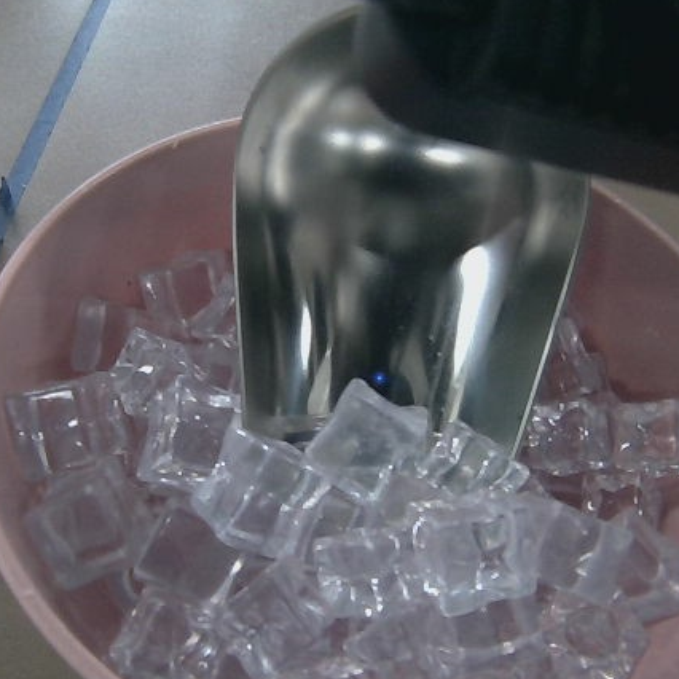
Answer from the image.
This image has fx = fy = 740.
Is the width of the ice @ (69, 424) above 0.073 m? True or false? False
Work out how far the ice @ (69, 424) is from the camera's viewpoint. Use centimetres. 18.9
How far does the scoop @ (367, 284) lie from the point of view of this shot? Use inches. 8.0
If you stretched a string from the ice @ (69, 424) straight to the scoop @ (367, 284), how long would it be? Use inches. 3.4
